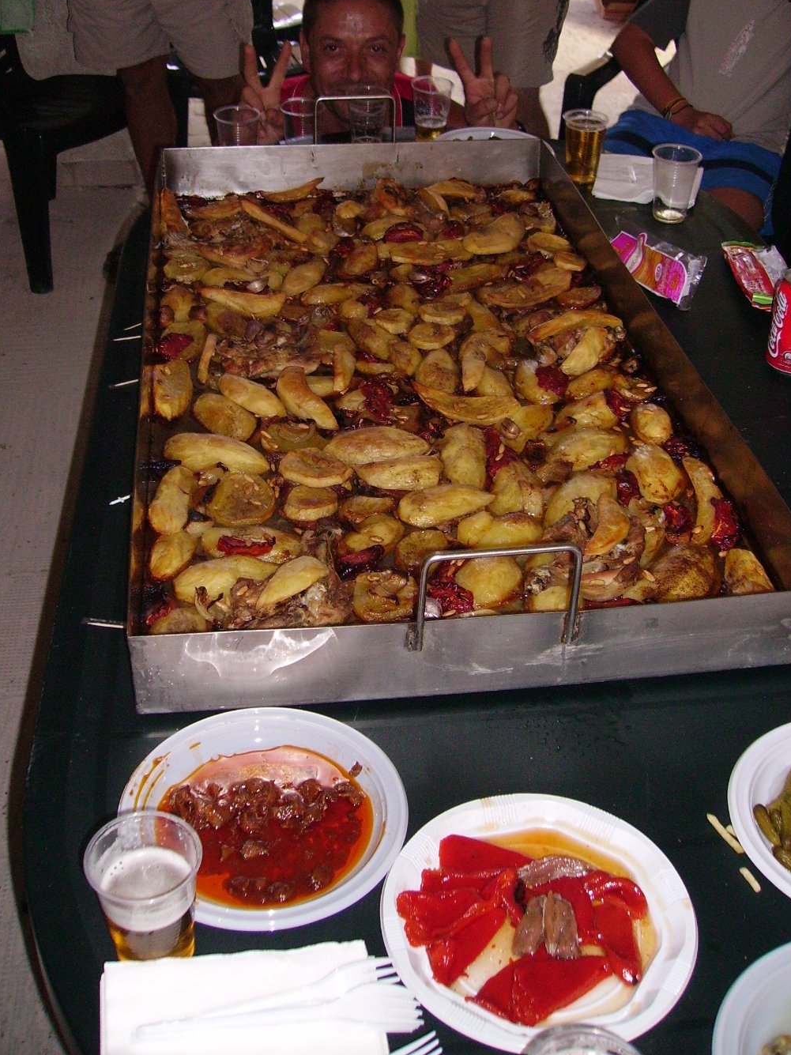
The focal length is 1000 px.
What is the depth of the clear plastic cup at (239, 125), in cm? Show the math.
Edges: (213, 118), (259, 118)
True span ≈ 13.8 cm
Apparent span = 259 − 213 = 46 px
Distance from the camera = focal length × true span / apparent span = 1000 × 13.8 / 46 = 300.0 cm
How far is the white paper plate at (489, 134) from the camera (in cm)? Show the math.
Edges: (437, 138), (532, 135)
True span ≈ 29.6 cm
Apparent span = √((532 − 437)² + (138 − 135)²) = 95 px
Distance from the camera = focal length × true span / apparent span = 1000 × 29.6 / 95 = 311.6 cm
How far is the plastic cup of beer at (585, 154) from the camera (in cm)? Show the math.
Edges: (588, 109), (588, 189)
True span ≈ 23.1 cm
Apparent span = 189 − 109 = 80 px
Distance from the camera = focal length × true span / apparent span = 1000 × 23.1 / 80 = 288.8 cm
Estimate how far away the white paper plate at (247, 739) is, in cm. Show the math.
Edges: (118, 808), (407, 808)
True span ≈ 38.1 cm
Apparent span = 407 − 118 = 289 px
Distance from the camera = focal length × true span / apparent span = 1000 × 38.1 / 289 = 131.8 cm
